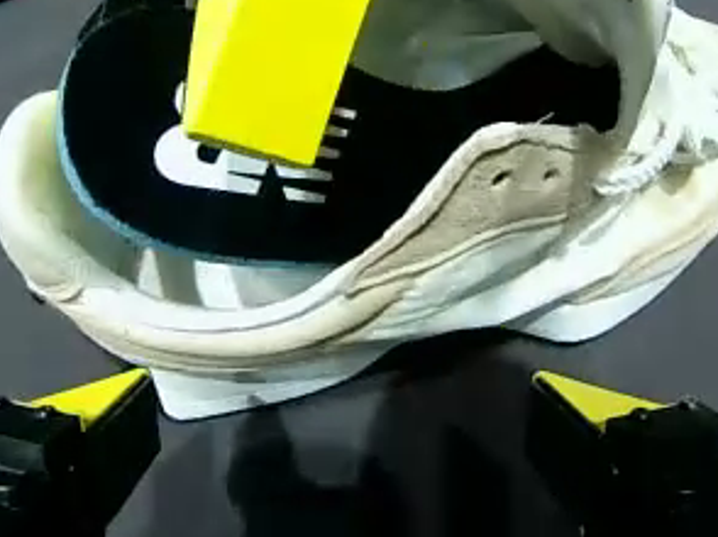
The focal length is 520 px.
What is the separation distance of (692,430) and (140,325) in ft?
0.374

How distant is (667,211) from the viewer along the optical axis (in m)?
0.143

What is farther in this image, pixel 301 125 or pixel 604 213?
pixel 604 213

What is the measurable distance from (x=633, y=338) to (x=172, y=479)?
186 mm

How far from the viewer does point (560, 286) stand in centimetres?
14.3

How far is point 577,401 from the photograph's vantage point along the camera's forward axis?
93 mm

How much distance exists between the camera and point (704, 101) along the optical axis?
125 millimetres

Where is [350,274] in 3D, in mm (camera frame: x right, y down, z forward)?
(-2, 1, 105)

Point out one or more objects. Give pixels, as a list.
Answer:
- black insole (213, 172)

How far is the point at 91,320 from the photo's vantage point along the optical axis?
0.111m

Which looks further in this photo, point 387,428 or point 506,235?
point 387,428

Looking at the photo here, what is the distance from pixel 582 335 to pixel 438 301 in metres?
0.088

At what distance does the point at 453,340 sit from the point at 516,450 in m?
0.048

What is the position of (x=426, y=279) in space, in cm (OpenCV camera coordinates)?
(1.4, 0.2, 11.0)

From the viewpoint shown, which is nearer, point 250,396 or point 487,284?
point 487,284

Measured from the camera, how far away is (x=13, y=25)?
284 mm

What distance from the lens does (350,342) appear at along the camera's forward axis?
0.124m

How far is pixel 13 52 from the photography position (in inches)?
10.71
